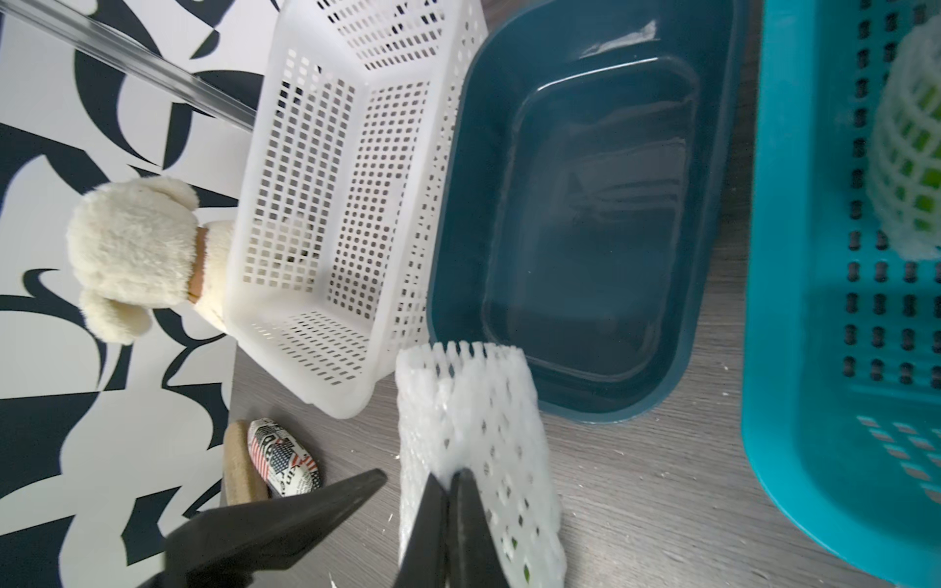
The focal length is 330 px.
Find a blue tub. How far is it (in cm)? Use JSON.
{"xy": [580, 205], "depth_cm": 25.5}
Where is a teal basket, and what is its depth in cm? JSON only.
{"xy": [831, 335], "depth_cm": 17.0}
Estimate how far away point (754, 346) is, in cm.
11.2
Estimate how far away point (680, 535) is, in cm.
20.3
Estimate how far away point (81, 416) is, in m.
0.484
